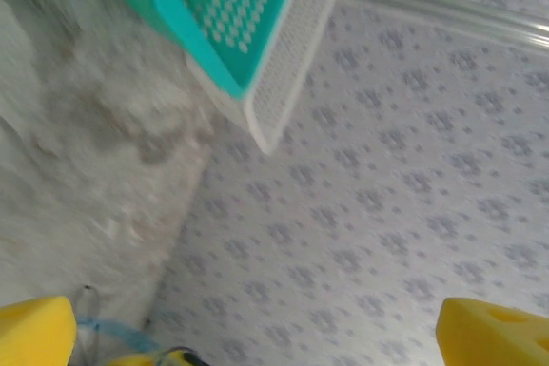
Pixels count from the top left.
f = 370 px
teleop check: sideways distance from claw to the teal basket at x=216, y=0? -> 4 cm to the left.
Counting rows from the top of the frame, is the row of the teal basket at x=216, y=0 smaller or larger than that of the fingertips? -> Smaller.
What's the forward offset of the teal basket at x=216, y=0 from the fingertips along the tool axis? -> 33 cm.
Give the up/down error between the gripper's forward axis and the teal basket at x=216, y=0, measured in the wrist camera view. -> 7 cm up.
